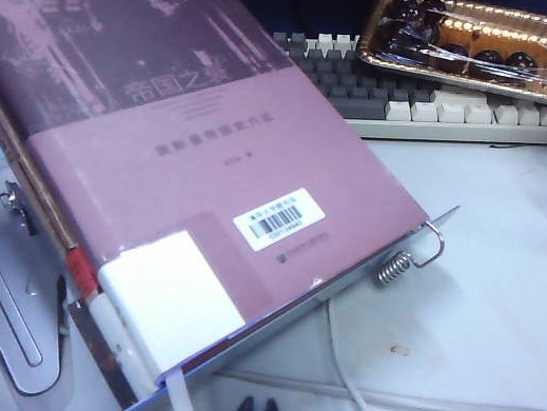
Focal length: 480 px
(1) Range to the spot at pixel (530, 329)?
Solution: 0.259 m.
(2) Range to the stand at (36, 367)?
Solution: 0.245 m.
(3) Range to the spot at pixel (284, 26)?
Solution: 0.621 m.
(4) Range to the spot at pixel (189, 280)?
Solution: 0.182 m.
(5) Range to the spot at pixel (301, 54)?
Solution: 0.492 m.
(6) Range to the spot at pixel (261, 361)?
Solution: 0.247 m.
